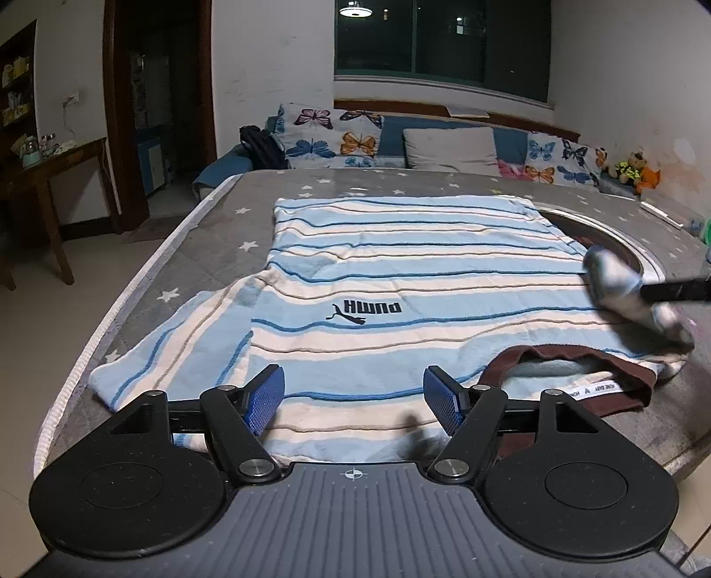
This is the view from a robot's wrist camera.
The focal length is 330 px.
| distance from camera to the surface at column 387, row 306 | 0.26 m |
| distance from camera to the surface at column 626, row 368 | 0.18 m |
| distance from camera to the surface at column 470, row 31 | 2.11 m |
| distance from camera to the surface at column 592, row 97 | 1.83 m |
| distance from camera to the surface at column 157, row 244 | 1.90 m |
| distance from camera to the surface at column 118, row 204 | 2.01 m |
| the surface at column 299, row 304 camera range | 0.25 m |
